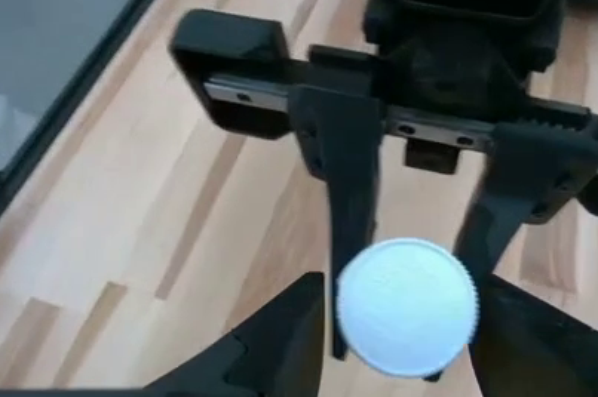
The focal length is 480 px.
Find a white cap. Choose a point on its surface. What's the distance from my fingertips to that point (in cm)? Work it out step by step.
Where the fingertips would meet: at (397, 291), depth ≈ 10.9 cm
White cap: at (405, 308), depth ≈ 9.2 cm
Forward = object depth - fingertip depth = 9.2 - 10.9 = -1.7 cm
Right of the fingertips ≈ 0.0 cm
Down from the fingertips ≈ 0.1 cm
Straight-line distance = sqrt(forward^2 + right^2 + down^2) = sqrt((-1.7)^2 + 0.0^2 + 0.1^2) = 1.7 cm
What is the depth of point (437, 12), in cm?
14.6
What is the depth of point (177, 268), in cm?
33.0
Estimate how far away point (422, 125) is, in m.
0.160
